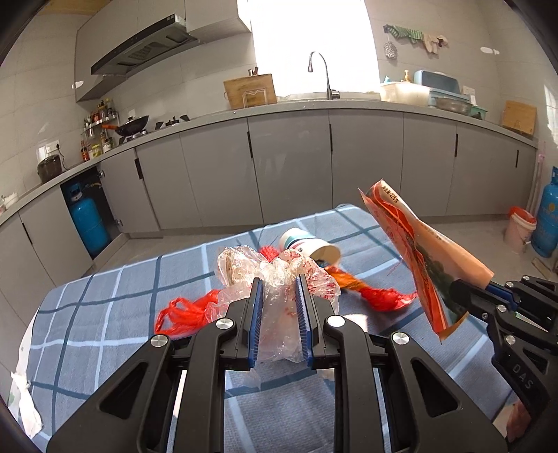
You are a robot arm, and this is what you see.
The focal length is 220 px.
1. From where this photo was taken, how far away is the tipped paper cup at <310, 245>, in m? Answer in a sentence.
From the lens, the tipped paper cup at <310, 245> is about 0.30 m away.
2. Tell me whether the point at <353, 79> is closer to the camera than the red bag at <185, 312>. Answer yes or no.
No.
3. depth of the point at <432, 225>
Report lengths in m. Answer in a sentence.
Measured from the camera, the point at <432, 225> is 1.18 m away.
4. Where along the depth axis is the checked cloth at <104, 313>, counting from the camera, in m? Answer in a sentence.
Measured from the camera, the checked cloth at <104, 313> is 0.28 m away.
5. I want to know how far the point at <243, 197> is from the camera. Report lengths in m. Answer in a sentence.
The camera depth at the point at <243, 197> is 1.26 m.
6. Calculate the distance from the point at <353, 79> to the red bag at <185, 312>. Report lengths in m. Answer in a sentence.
distance from the point at <353, 79> to the red bag at <185, 312> is roughly 1.74 m
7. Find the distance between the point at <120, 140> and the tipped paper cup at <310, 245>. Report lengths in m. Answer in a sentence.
The vector from the point at <120, 140> to the tipped paper cup at <310, 245> has a length of 1.84 m.
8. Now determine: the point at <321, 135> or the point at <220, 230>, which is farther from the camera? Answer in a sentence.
Of the point at <321, 135> and the point at <220, 230>, the one farther from the camera is the point at <220, 230>.
